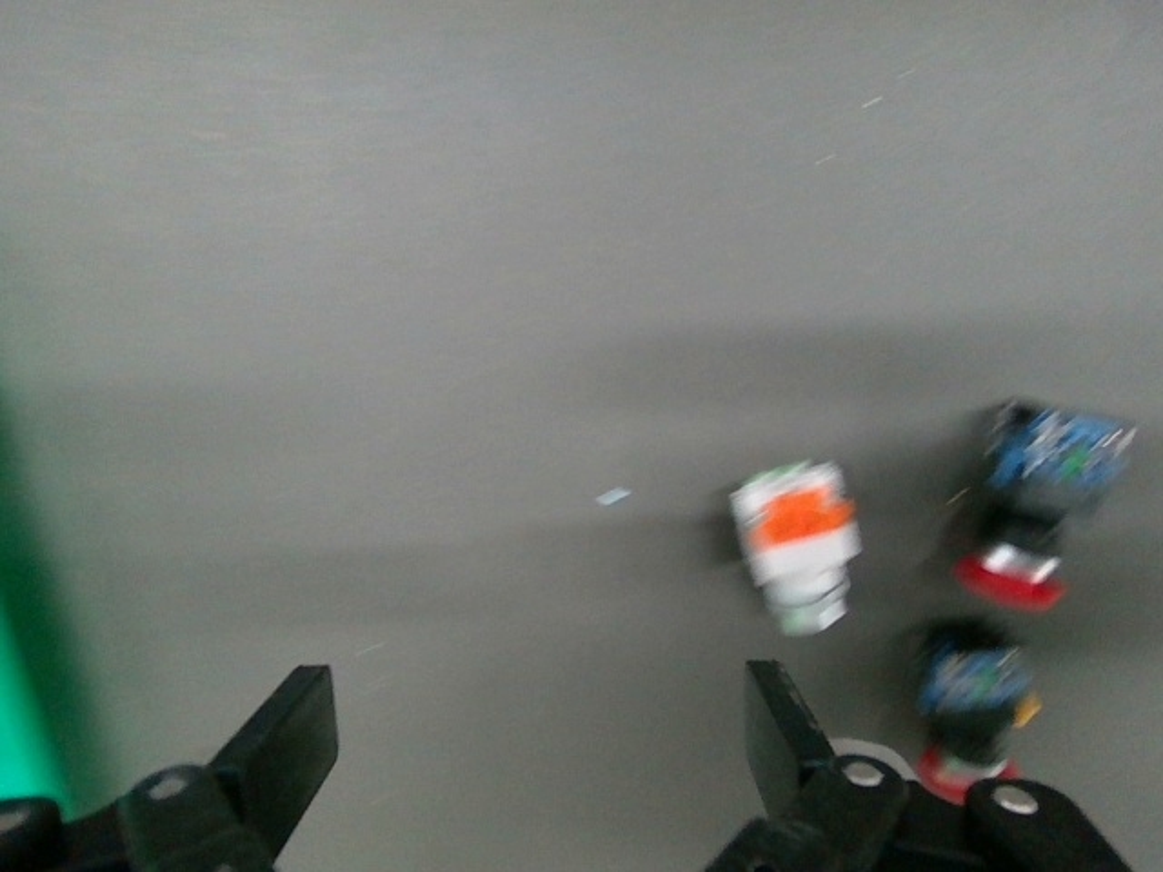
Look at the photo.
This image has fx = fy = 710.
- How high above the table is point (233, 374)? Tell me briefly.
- It's 0.0 cm up.
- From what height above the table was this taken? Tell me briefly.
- It's 27.8 cm up.
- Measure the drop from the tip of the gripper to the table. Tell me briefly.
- I'd estimate 14.0 cm.
